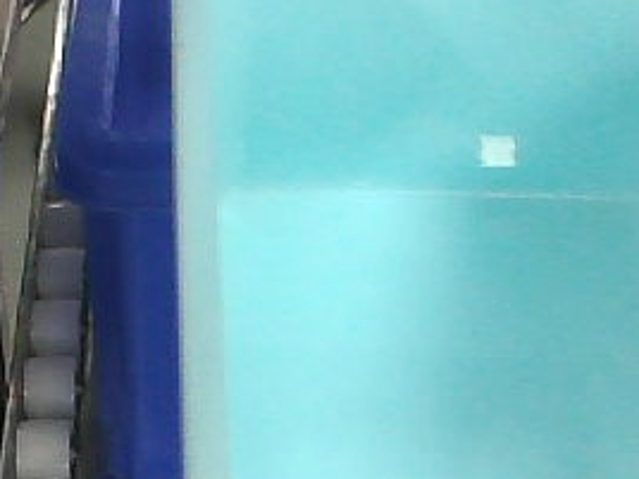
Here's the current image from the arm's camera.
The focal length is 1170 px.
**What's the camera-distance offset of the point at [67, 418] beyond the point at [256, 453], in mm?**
252

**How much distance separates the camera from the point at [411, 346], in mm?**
232

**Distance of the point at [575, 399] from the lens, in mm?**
225

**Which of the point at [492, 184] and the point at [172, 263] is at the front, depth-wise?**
point at [492, 184]

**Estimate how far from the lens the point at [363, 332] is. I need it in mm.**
238

